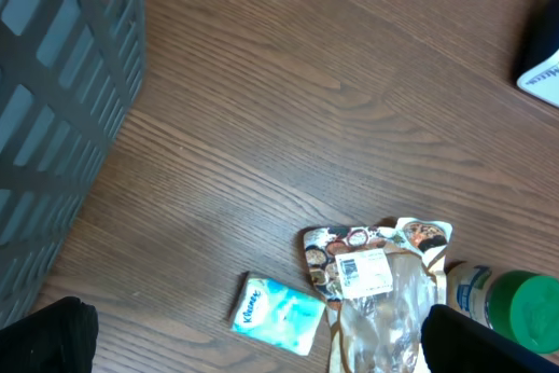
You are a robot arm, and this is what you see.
<question>Does pointing the jaws straight at the grey basket at (28, 69) require an upward or a downward shift in the gripper camera image?</question>
<answer>up</answer>
<question>How far across, left or right, is the grey basket at (28, 69) from the jaws? Use centimeters.</question>
<answer>8.2 cm left</answer>
<question>How far does the glossy teal tissue pack at (277, 313) sit from the gripper fingertips? Use centimeters.</question>
<answer>22.6 cm</answer>
<question>lateral delta fingertips to the green-lidded jar at (518, 301)
Use centimeters.</question>
<answer>22.0 cm right</answer>
